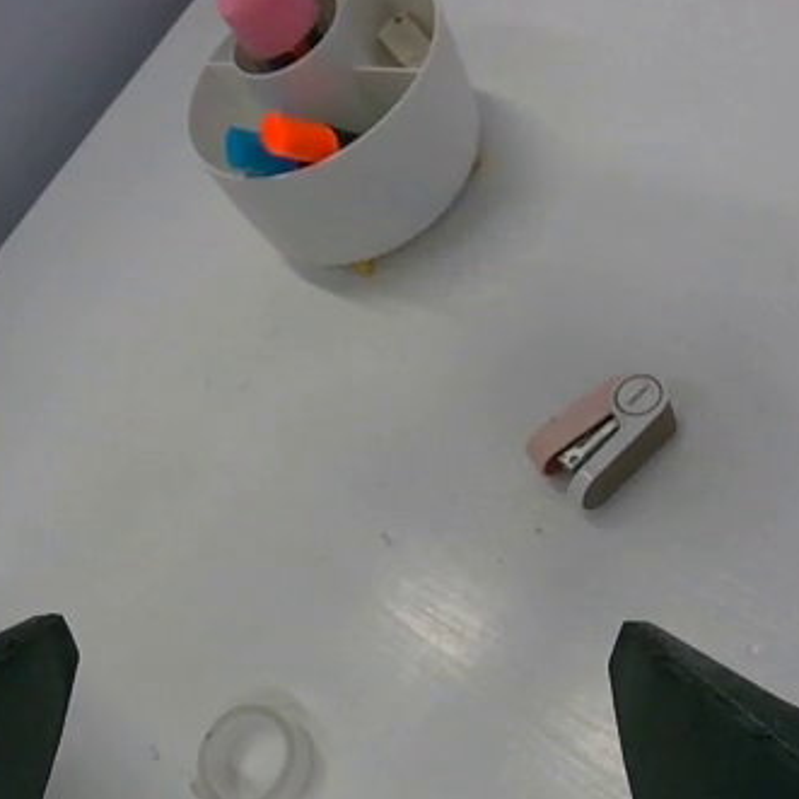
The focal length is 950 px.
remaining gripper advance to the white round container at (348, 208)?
approximately 14.0 inches
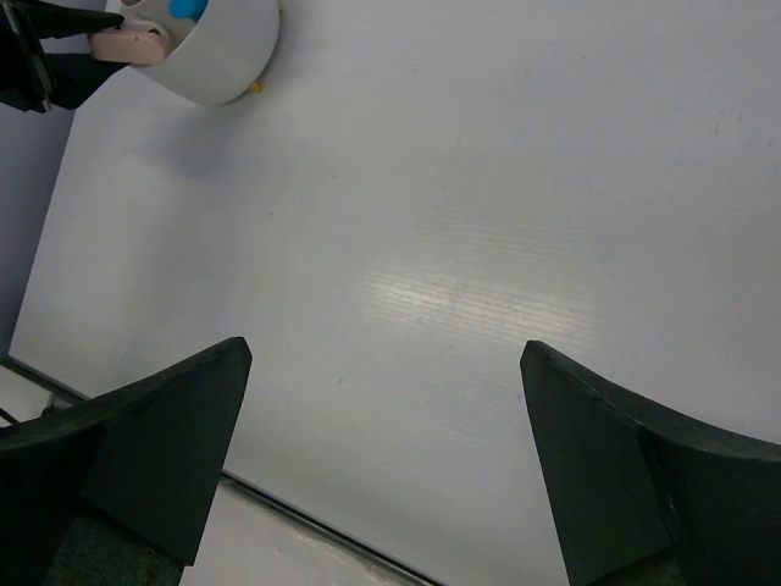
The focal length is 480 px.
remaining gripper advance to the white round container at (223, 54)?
approximately 14.3 inches
